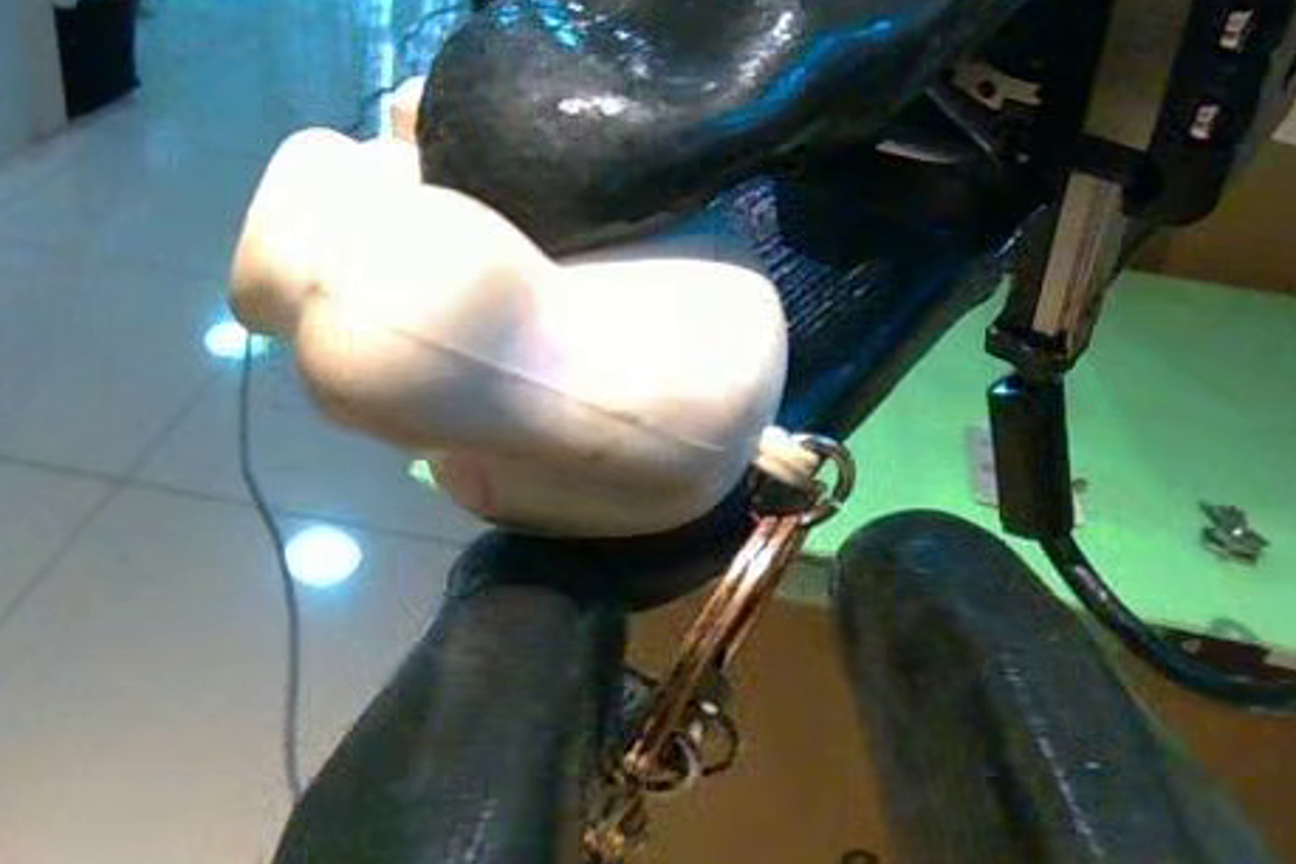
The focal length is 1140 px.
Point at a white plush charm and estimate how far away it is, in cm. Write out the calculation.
Pixel: (577, 402)
Edges: (235, 254), (754, 445)
Apparent size = sqrt((754 - 235)**2 + (445 - 254)**2) = 553 px
True size ~ 3.8 cm
Distance = focal length * true size / apparent size = 1140 * 3.8 / 553 = 7.8 cm
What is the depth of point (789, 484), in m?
0.09
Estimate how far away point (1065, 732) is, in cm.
6.6
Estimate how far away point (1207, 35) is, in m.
0.12
